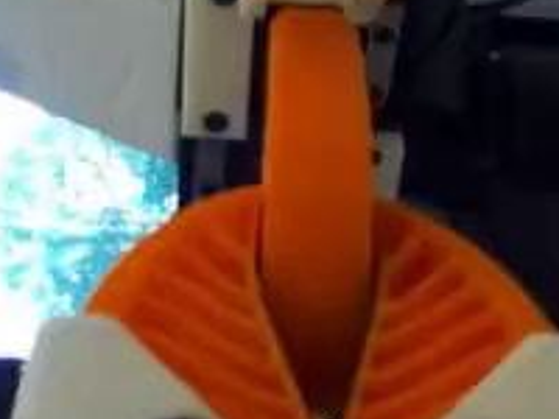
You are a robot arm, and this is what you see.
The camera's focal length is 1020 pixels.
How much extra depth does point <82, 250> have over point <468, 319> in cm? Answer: about 260.1 cm
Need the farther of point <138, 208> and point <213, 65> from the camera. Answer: point <138, 208>
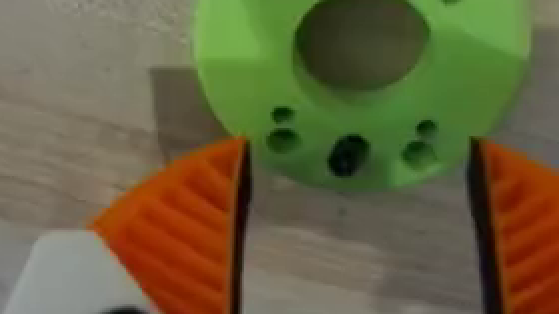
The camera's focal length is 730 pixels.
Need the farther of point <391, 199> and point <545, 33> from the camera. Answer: point <391, 199>
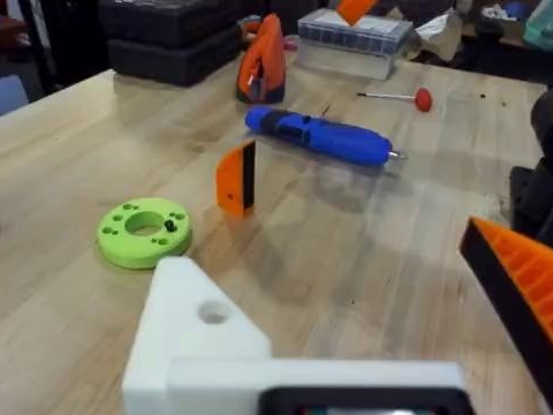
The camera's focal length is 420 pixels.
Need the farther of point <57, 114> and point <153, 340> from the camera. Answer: point <57, 114>
